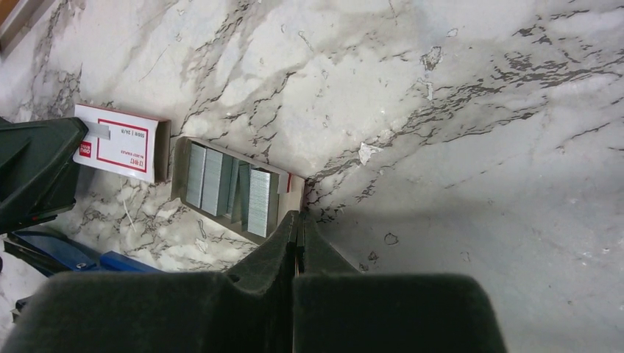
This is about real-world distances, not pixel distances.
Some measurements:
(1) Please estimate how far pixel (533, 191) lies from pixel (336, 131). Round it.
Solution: about 8cm
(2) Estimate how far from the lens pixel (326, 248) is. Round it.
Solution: about 10cm
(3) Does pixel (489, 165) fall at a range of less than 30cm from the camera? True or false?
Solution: true
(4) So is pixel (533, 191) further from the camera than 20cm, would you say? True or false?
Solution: false
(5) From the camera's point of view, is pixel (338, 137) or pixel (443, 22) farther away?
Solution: pixel (338, 137)
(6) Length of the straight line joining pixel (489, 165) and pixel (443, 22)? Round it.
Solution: about 5cm
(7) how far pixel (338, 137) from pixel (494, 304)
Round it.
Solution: about 9cm
